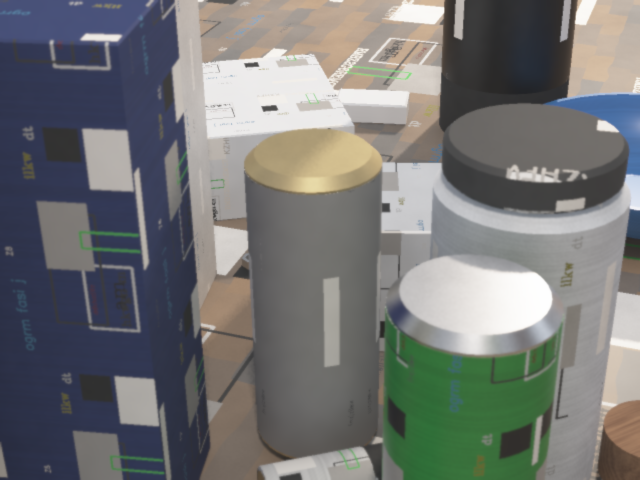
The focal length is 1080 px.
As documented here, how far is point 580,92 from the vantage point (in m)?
0.82

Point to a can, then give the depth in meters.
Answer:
(315, 288), 0.411 meters

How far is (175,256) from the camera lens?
391 mm

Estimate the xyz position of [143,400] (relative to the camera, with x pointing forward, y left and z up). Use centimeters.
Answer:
(37.6, 6.1, -5.6)

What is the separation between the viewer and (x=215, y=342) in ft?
1.76

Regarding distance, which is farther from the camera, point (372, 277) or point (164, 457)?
point (372, 277)

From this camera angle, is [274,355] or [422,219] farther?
[422,219]

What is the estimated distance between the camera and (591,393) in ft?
1.33

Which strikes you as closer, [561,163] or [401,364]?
[401,364]

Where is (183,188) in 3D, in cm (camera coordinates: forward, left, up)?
(39.7, 5.0, 1.9)

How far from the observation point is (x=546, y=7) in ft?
2.25

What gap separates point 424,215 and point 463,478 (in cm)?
20.1

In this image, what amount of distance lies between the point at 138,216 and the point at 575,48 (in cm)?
64.5

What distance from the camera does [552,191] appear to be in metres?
0.36

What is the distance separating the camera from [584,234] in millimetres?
364

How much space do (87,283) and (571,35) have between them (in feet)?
1.51

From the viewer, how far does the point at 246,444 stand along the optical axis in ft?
1.54

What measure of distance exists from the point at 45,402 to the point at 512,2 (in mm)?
425
